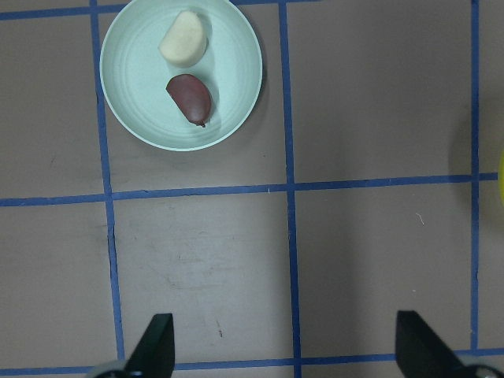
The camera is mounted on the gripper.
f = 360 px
Q1. Determine if the plate at <135, 74> is positioned left of the end effector.
A1. yes

Q2. How far off is the plate at <135, 74> from whoever took this picture?
A2. 18 in

Q3. In this wrist-cam shot, should you move up or down to point straight at the plate at <135, 74>?
A3. up

